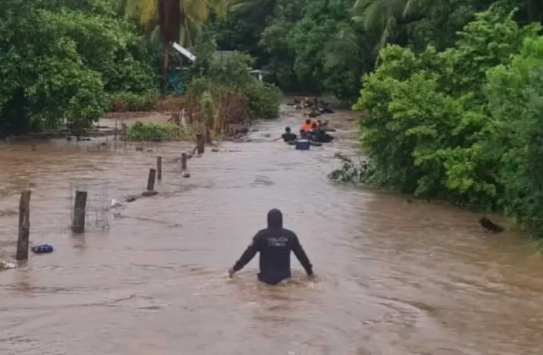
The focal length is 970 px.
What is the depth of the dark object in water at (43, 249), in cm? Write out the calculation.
Endpoints: (31, 250), (53, 248)
True span ≈ 33.7 cm
Span in the image = √((53 - 31)² + (250 - 248)²) = 22 px
Depth = focal length · true span / span in the image = 970 · 33.7 / 22 = 1485.9 cm
